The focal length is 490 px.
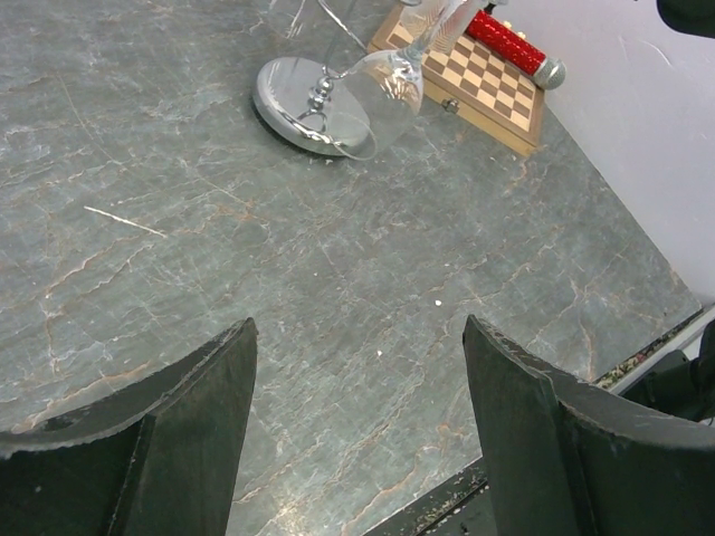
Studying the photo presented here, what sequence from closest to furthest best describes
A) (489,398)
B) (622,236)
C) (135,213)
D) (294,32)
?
(489,398), (135,213), (294,32), (622,236)

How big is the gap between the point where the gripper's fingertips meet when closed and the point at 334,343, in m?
0.293

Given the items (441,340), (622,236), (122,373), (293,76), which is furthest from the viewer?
(622,236)

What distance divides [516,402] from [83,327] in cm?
35.4

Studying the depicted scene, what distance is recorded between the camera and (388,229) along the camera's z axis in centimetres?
53.8

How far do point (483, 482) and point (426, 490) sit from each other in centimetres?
6.0

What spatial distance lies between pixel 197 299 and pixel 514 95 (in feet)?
1.990

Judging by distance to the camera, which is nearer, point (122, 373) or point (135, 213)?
point (122, 373)

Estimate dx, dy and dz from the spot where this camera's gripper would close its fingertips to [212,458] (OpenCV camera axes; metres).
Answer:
(-0.033, 0.023, -0.043)

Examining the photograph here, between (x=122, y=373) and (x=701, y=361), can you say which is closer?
(x=122, y=373)

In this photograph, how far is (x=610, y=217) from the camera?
74.2 cm

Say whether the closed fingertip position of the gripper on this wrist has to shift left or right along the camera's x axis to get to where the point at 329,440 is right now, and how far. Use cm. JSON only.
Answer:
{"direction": "left", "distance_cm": 2.4}

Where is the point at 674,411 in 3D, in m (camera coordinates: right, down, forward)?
(0.351, 0.159, 0.523)

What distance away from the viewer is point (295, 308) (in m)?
0.441

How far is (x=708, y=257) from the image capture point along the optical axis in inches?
29.52

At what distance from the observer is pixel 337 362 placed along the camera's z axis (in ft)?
1.409

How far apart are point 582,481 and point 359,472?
0.344 m

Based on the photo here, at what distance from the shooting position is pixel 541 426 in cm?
8.6

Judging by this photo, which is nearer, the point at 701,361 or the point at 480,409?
the point at 480,409

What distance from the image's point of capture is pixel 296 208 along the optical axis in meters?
0.501

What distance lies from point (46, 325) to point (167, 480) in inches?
13.10

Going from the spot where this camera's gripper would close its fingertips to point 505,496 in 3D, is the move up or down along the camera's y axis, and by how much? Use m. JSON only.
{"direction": "down", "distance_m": 0.033}

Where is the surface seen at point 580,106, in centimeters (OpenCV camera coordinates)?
(39.9, -28.9, 85.3)

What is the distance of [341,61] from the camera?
0.667 m

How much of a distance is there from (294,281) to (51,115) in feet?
0.878

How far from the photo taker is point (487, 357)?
4.83 inches

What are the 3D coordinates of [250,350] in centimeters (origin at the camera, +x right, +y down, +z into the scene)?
(-3.1, 2.4, 14.1)
